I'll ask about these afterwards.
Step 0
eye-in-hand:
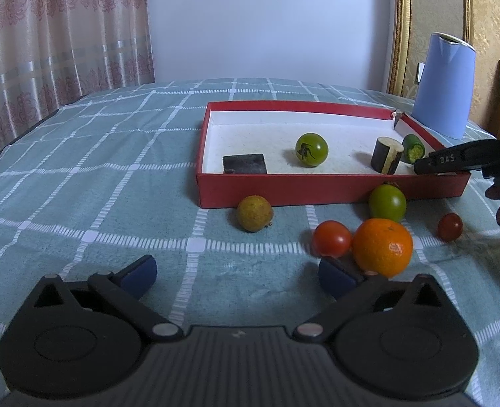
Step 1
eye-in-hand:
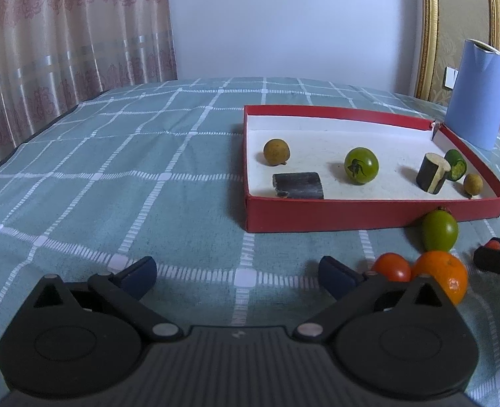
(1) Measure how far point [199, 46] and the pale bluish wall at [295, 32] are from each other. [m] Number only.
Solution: 0.486
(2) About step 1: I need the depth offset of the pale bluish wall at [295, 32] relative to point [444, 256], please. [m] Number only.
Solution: 0.772
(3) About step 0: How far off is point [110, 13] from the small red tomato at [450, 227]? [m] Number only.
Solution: 1.380
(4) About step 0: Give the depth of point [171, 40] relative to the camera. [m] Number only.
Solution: 1.029
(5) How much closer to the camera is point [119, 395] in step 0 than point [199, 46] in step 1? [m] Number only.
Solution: 1.019
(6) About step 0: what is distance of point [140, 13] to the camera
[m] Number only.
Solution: 0.923
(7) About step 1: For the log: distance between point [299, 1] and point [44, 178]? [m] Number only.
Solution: 1.115
